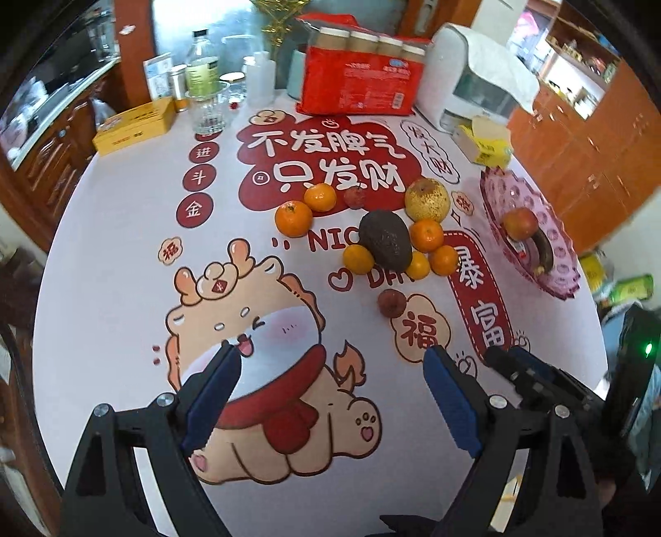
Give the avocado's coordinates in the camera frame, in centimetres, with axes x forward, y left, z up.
(27.4, -5.9, 5.5)

